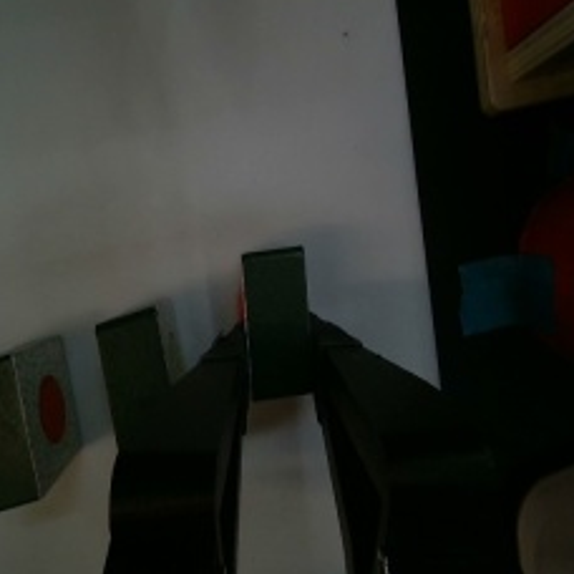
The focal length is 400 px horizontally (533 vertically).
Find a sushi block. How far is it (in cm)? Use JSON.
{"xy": [275, 288], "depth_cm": 12.2}
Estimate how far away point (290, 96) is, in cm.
16.0
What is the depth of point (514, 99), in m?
0.159
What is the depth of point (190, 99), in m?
0.157
